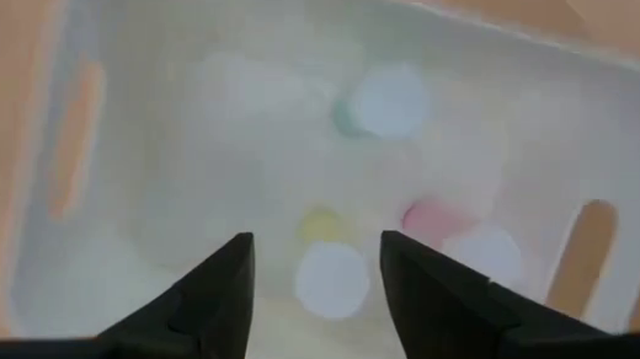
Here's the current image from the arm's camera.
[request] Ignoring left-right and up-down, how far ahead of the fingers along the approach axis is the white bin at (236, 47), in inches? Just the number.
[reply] 4.1
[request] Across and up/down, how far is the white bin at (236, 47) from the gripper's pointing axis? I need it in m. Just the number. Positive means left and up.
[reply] (0.032, 0.050)
